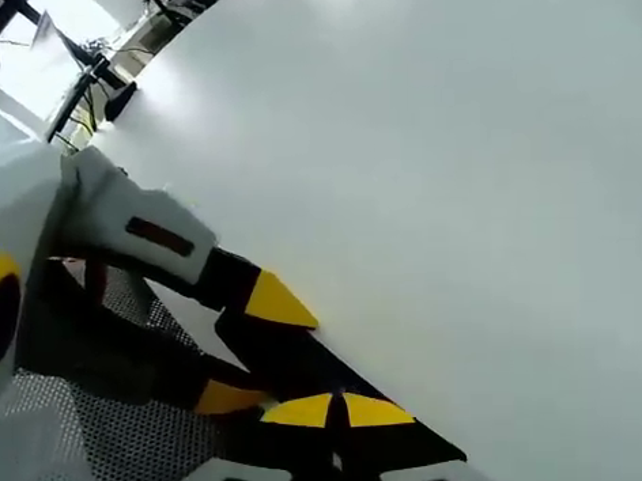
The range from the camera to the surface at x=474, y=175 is 15 centimetres.
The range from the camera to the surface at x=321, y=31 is 26 centimetres.
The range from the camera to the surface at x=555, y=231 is 12 centimetres.
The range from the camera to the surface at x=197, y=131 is 27 centimetres.
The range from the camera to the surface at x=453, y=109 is 17 centimetres.
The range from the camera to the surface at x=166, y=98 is 34 centimetres.
